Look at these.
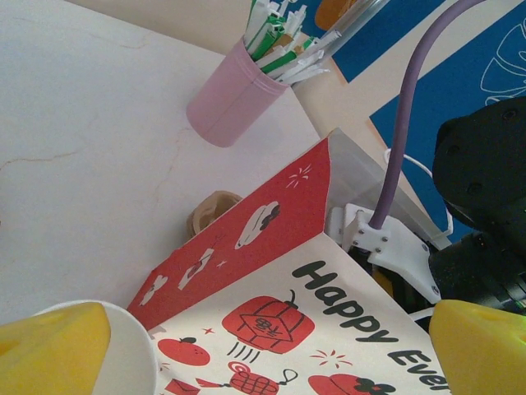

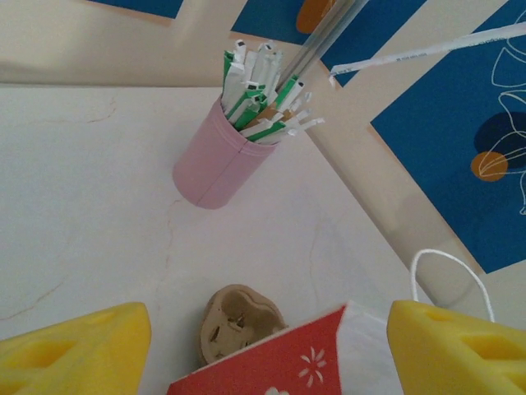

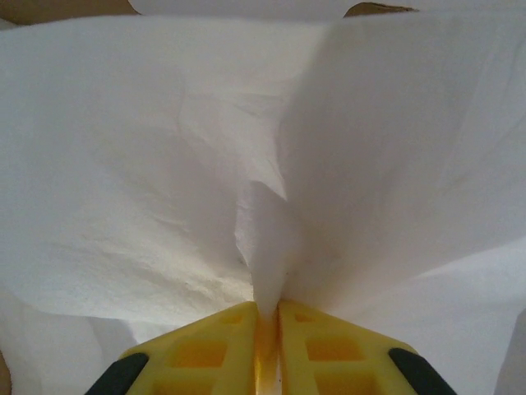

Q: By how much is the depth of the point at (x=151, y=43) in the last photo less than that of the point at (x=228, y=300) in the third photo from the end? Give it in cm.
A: 5.7
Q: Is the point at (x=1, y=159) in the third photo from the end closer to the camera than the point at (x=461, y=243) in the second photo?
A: Yes.
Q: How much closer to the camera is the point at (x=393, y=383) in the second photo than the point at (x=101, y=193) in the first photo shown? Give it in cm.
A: 11.2
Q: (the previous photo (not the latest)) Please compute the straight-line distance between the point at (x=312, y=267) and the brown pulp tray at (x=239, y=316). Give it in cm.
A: 20.1
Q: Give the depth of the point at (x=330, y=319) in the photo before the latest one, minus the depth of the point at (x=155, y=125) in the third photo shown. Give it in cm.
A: 5.3
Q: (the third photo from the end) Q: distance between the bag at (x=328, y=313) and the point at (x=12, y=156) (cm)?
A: 34.6
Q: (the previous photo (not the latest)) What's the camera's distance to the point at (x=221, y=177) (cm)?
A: 45.3
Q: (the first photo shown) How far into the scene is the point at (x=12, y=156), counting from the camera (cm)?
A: 32.7
